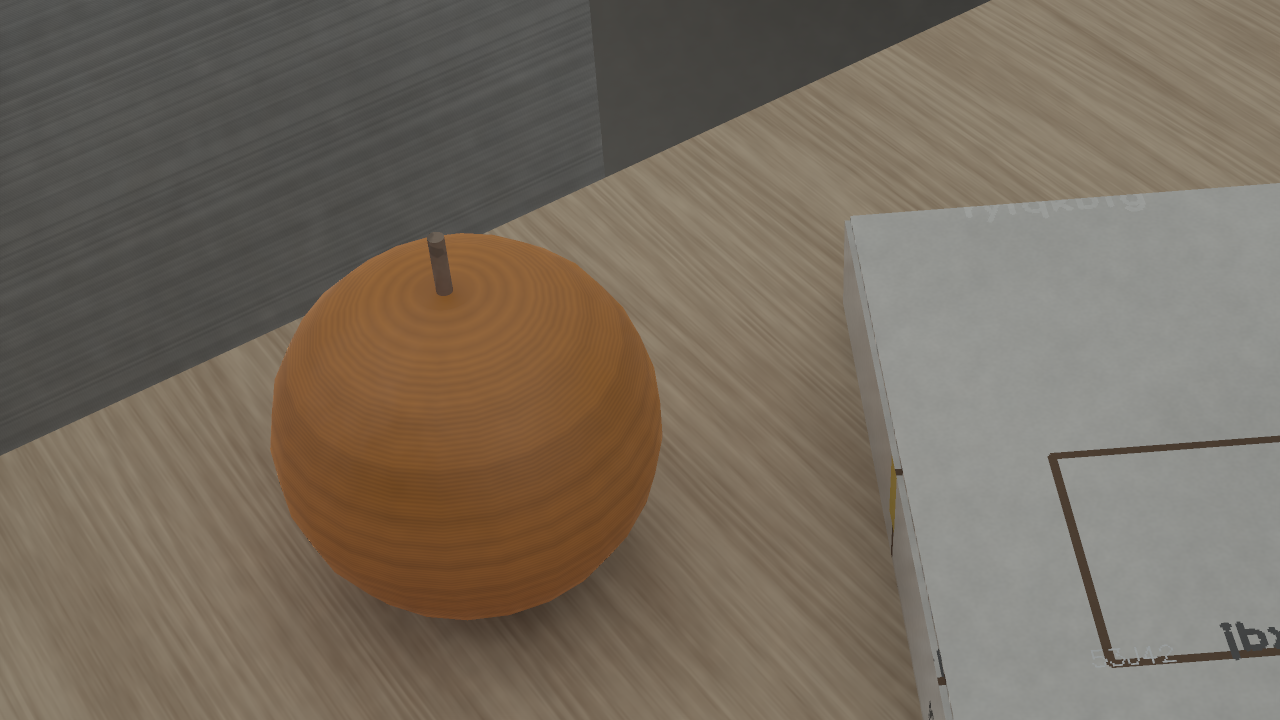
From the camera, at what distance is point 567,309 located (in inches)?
11.03

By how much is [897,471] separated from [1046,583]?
3.1 centimetres

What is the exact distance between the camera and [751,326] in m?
0.352

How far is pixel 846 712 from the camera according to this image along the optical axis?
0.944ft

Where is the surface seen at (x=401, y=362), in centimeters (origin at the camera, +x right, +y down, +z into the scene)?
(-3.4, 0.0, 27.1)

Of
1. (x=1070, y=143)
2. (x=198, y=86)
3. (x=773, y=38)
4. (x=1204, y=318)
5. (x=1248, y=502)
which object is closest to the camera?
(x=1248, y=502)

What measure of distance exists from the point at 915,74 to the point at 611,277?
0.295ft

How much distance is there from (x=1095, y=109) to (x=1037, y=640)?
0.524 ft

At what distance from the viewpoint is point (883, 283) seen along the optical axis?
32.7cm

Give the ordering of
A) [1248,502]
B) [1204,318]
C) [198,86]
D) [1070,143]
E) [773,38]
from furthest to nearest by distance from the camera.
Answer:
[773,38], [198,86], [1070,143], [1204,318], [1248,502]

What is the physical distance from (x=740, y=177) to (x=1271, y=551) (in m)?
0.144

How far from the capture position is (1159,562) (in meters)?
0.278

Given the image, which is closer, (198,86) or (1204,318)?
(1204,318)

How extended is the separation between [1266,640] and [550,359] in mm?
109

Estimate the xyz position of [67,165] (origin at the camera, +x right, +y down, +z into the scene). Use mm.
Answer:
(-197, -67, 652)

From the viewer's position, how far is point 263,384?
0.348 metres

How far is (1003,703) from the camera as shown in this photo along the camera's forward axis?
0.262 metres

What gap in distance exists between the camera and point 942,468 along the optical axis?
29.4 cm

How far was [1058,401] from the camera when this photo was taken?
0.304 metres

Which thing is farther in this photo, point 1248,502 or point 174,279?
point 174,279

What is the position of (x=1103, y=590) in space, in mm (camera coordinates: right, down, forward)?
(67, 33, 275)

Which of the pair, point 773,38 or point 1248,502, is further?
point 773,38

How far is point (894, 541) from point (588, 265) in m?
0.094
